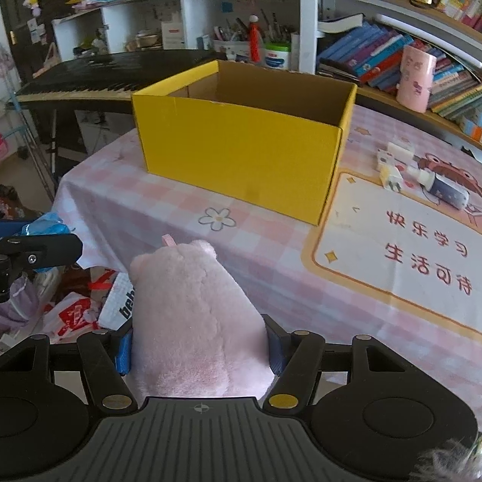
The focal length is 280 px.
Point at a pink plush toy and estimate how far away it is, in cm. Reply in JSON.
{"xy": [195, 326], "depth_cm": 10.8}
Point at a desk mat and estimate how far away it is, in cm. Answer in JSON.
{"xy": [411, 258], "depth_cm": 25.1}
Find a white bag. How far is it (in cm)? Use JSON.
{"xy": [123, 303], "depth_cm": 88.1}
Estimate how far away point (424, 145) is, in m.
0.432
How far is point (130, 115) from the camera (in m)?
1.072
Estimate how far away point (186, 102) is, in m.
0.263
